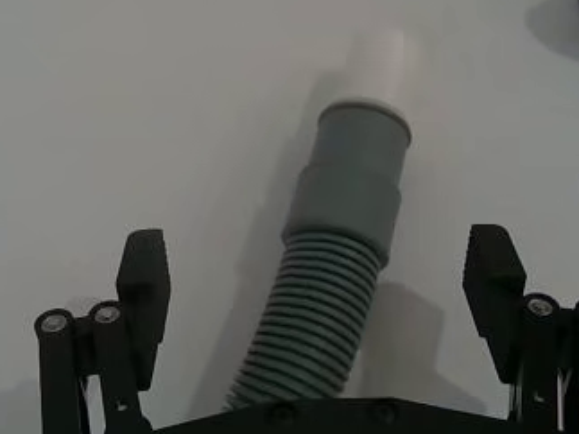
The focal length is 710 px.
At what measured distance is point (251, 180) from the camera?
203mm

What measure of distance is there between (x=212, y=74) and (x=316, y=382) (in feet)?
0.351

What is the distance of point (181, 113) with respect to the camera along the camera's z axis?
212 mm

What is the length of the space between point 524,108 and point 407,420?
121 mm

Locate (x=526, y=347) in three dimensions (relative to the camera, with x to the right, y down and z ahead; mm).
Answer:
(45, 25, 136)

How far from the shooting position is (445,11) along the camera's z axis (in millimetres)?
222

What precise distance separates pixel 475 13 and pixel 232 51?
3.10 inches

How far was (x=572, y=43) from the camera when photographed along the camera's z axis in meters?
0.214

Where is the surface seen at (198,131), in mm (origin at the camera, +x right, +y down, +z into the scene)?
(-27, -26, 210)

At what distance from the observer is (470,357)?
0.173 meters

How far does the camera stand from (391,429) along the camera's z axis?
110mm

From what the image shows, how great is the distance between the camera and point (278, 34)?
223 mm

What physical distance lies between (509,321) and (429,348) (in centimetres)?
3.2

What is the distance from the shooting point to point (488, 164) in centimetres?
19.4

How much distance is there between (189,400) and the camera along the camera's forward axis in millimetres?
175

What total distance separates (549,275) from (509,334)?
0.042 metres

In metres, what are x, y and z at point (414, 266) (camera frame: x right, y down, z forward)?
(0.032, 0.012, 0.182)

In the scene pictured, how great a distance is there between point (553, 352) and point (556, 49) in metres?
0.115
